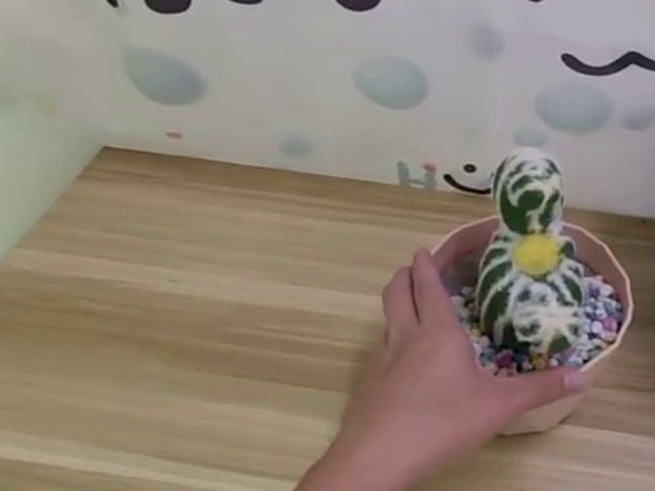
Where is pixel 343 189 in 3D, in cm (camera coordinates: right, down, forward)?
(1.4, -5.7, 70.1)

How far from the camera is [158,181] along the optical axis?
2.441 feet

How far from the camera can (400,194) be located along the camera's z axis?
2.241 ft

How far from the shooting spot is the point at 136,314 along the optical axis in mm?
639

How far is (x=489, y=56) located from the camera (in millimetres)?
516

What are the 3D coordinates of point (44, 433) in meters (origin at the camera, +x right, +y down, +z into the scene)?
(-0.181, 0.136, 0.594)

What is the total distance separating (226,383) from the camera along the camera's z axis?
0.593 m

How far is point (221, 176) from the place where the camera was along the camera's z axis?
736mm

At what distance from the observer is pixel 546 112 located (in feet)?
1.794

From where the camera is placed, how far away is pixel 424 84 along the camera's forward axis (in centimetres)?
56.4

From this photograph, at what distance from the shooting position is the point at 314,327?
604 mm
